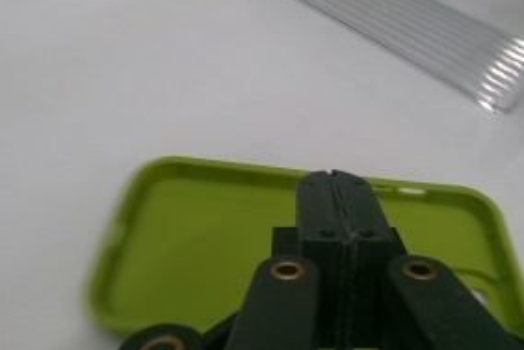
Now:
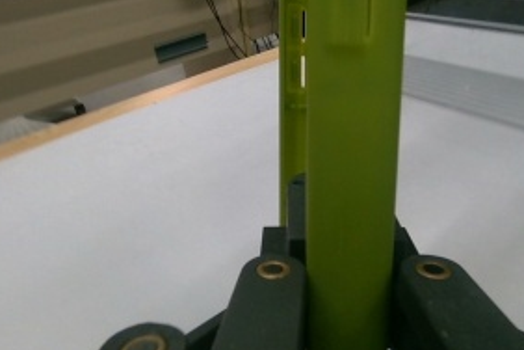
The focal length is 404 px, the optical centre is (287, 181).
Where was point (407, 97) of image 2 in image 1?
[306, 6]
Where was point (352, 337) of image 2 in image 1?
moved
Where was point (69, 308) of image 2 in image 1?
out of view
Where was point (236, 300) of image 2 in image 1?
on the gripper
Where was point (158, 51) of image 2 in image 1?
out of view
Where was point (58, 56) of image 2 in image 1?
out of view
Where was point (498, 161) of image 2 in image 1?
[386, 110]
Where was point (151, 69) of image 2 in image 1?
out of view
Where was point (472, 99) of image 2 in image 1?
[382, 22]
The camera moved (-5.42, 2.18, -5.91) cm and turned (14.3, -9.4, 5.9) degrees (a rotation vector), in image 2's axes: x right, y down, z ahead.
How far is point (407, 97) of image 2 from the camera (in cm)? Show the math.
In image 1: (306, 6)
Lens distortion: small
With the camera's turn undone = (306, 6) rotated by (-14.3, 9.4, -5.9) degrees = (358, 110)
Disparity in x = 358 - 407 = -49 px
Pixels from centre = 358 - 287 = 71 px
Depth = (focal length · move right - pixels from centre · move ahead) / disparity = (404 · (-5.42) - 71 · (-5.91)) / (-49) = (-2189.68 - (-419.61)) / (-49) = -1770.07 / (-49) = 36.1 cm
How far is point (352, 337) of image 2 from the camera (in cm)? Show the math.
In image 1: it moved, so can't triangulate
Estimated depth ≈ 7.5 cm
